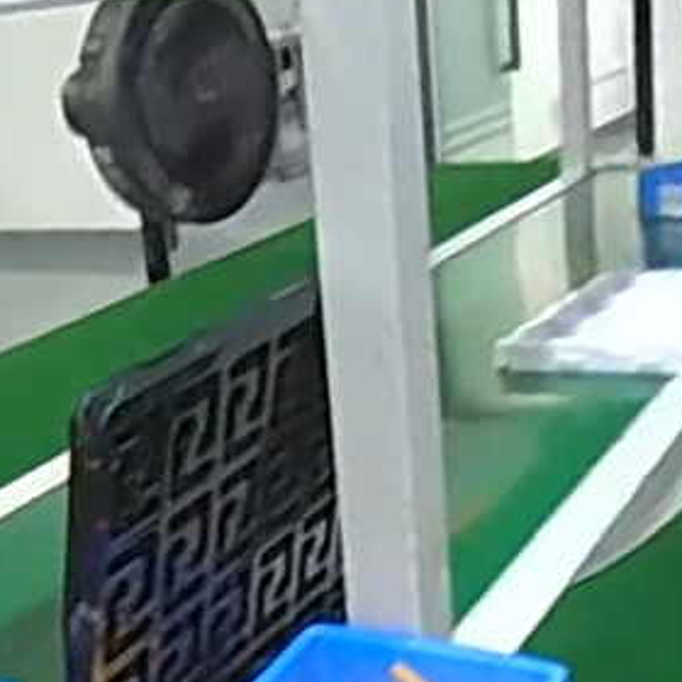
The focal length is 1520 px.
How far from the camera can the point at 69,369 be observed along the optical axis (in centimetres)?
134.1

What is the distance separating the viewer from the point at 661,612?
0.92 m

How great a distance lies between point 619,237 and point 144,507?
2.25m

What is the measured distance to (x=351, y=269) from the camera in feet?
2.30

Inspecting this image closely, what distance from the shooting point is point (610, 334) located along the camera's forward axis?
153.2cm

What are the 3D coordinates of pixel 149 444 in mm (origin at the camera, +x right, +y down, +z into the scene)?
(-77, 42, 610)

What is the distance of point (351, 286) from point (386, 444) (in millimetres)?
79

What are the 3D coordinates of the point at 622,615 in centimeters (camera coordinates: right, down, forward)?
(16.9, 16.5, 91.4)

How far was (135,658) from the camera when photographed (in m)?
0.63

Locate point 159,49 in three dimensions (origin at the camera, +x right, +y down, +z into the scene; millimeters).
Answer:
(-240, -383, 2033)

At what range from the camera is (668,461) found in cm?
116.9

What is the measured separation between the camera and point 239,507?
699mm

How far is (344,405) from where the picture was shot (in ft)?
2.39

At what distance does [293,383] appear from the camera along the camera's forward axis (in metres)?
0.73
